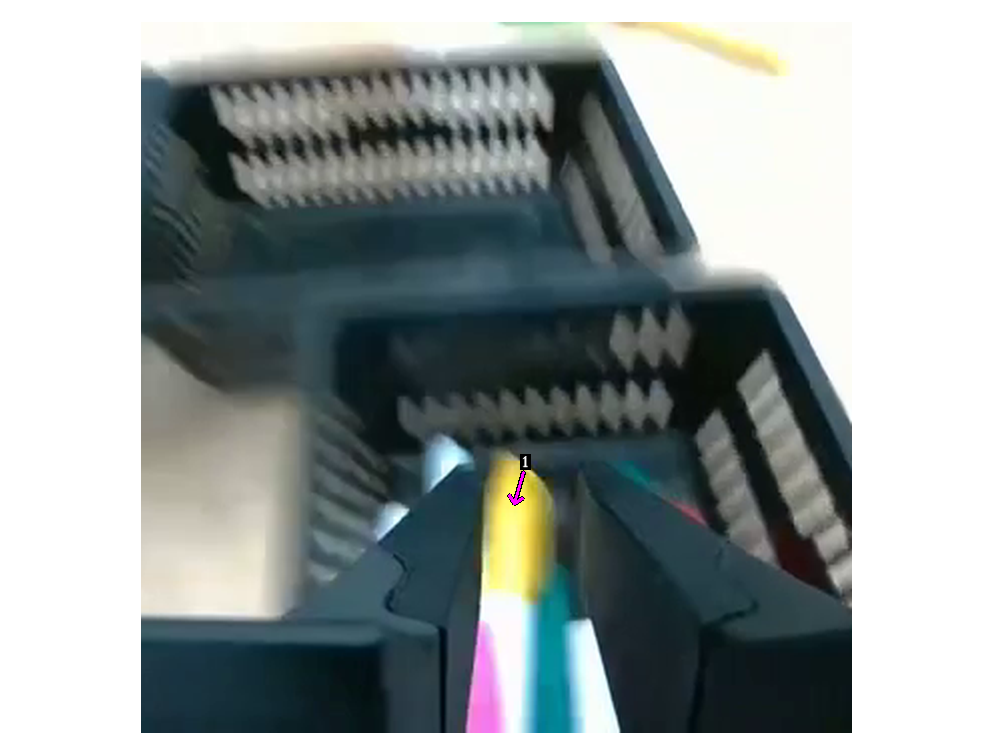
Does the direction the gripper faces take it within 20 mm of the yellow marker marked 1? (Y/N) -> N
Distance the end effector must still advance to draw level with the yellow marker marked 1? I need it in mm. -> 45 mm
